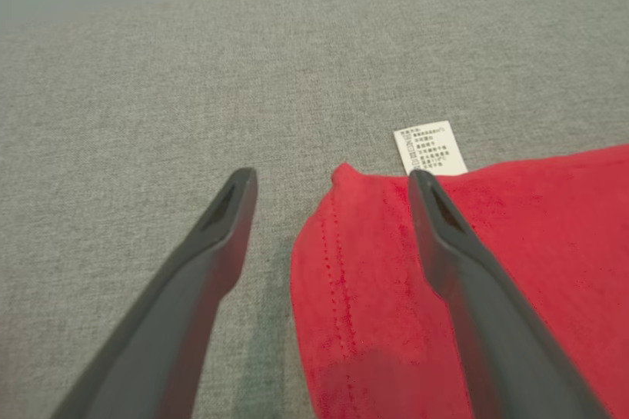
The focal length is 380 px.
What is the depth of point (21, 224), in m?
0.161
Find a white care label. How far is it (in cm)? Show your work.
Position in the image: (425, 141)
Opposite edges: (401, 158), (457, 145)
Size in pixels = sqrt((457 - 401)^2 + (158 - 145)^2) = 57 px
True size ≈ 2.6 cm
Distance from the camera = focal length * true size / size in pixels = 380 * 2.6 / 57 = 17.3 cm
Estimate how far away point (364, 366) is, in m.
0.121
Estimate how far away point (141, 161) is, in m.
0.174
